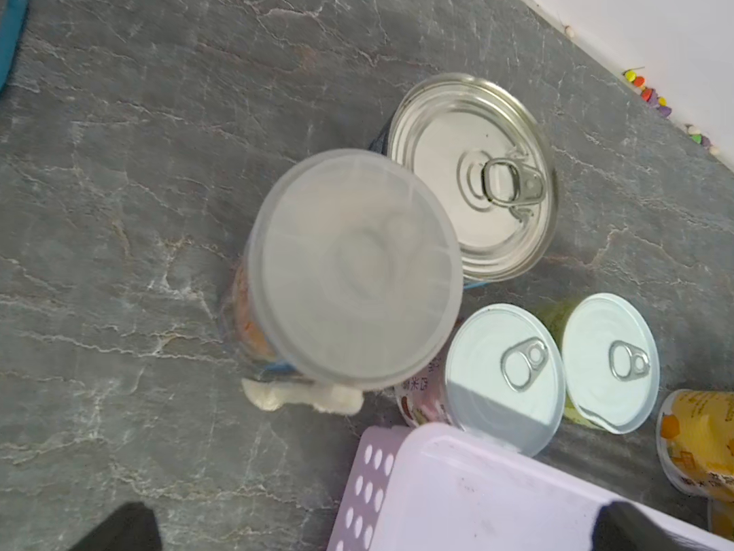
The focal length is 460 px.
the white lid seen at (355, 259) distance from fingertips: 6.2 centimeters
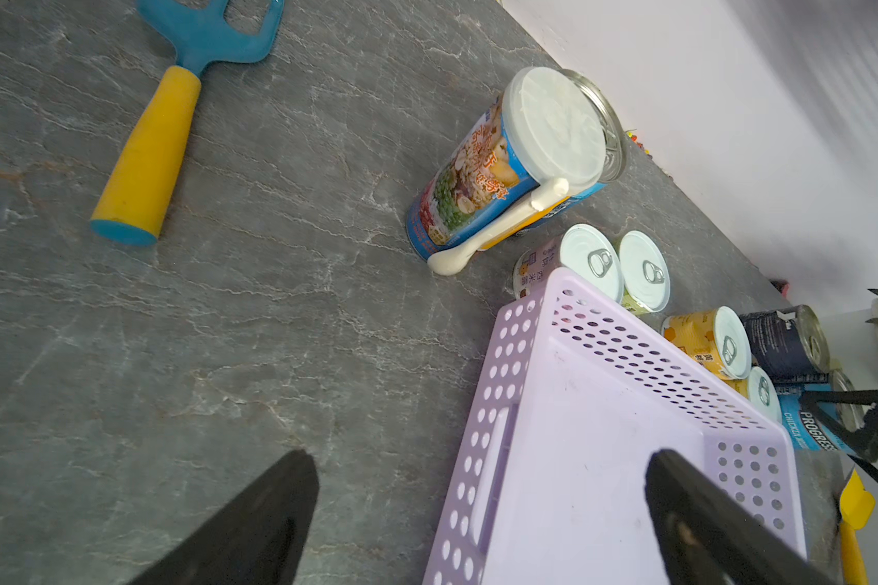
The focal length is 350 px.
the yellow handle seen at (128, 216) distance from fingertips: 20.3 centimeters
